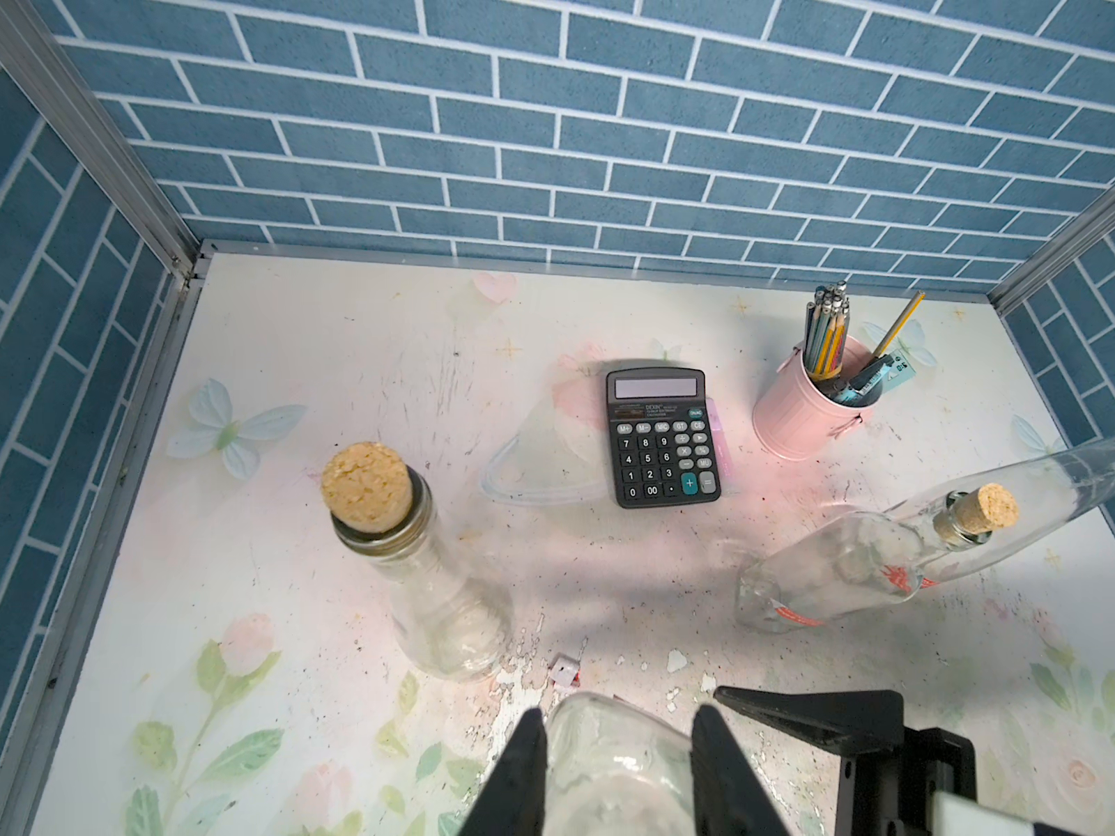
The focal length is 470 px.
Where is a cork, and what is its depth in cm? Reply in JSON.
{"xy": [367, 483], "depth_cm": 12.8}
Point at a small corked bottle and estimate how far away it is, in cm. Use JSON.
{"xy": [381, 532], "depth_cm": 13.7}
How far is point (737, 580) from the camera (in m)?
0.49
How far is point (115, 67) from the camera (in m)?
0.40
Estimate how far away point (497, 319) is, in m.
0.57
